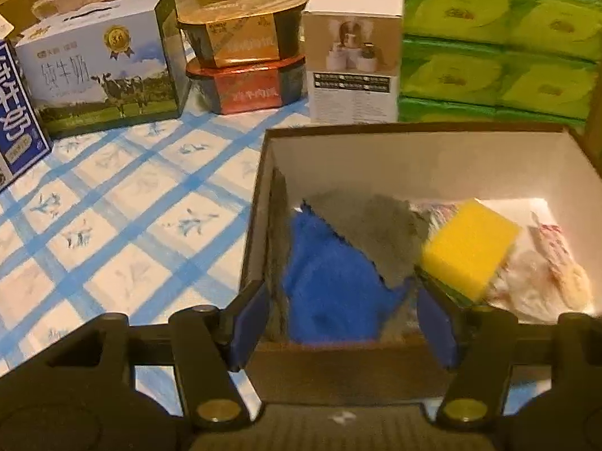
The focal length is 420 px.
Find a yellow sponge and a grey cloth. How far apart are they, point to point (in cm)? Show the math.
Yellow sponge: pixel (467, 252), depth ~ 38.1 cm
Grey cloth: pixel (376, 224), depth ~ 36.8 cm
Gap across the image ~ 9.2 cm
Depth gap = 38.1 - 36.8 = 1.3 cm
Straight-line distance = sqrt(gap across the image**2 + depth gap**2) = sqrt(9.2**2 + 1.3**2) = 9.3 cm
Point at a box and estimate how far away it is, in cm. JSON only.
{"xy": [100, 66], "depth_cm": 58.5}
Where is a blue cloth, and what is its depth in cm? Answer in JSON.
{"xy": [338, 296], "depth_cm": 33.8}
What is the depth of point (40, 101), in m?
0.592
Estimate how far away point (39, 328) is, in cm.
36.4
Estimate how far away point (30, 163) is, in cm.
58.5
